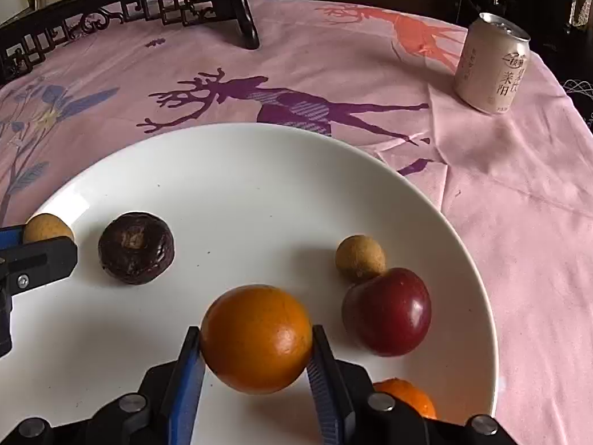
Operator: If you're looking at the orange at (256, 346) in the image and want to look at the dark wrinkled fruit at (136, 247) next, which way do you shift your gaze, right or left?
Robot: left
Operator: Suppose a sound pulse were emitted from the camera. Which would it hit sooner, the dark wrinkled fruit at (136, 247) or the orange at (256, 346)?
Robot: the orange
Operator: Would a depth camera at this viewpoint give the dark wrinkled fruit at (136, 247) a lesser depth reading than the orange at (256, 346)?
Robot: no
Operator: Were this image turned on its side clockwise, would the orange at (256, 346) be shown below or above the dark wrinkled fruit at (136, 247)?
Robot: below
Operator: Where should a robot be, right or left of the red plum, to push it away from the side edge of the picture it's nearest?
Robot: right
